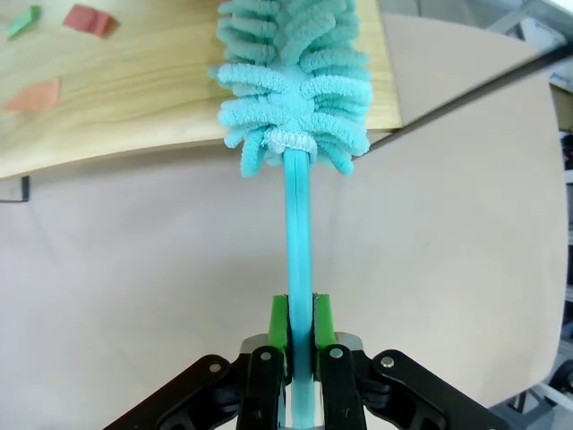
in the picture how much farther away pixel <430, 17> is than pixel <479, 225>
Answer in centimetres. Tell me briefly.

The depth of pixel <430, 17> exceeds that of pixel <479, 225> by 87 cm.

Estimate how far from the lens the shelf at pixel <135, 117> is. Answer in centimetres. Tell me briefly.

The camera sees the shelf at pixel <135, 117> at a depth of 18 cm.

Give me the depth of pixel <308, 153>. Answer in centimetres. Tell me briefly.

The z-distance from the camera to pixel <308, 153> is 13 cm.

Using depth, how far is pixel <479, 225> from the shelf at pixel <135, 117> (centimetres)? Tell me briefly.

From pixel <479, 225> to the shelf at pixel <135, 117> it is 41 cm.

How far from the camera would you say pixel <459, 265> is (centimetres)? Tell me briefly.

Pixel <459, 265> has a depth from the camera of 38 cm.

